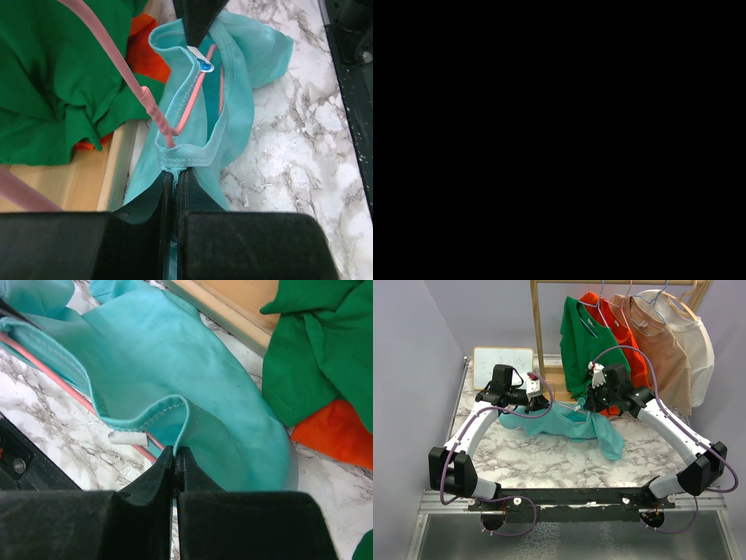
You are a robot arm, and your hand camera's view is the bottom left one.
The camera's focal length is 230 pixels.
Is the spot at (122, 473) nearer to the point the photo was taken from than the spot at (351, 458)? Answer in JSON.
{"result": false}
What's the 3D distance the white tag at (127, 437) to the t-shirt at (174, 356) (metres)? Answer in JSON.
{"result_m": 0.213}
Straight-line distance, the spot at (300, 305) to the spot at (351, 458) (metres)? Answer in JSON.
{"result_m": 0.187}
How much extra distance from the camera does the t-shirt at (174, 356) have compared with the white tag at (127, 437) (metres)? Answer in JSON.
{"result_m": 0.185}
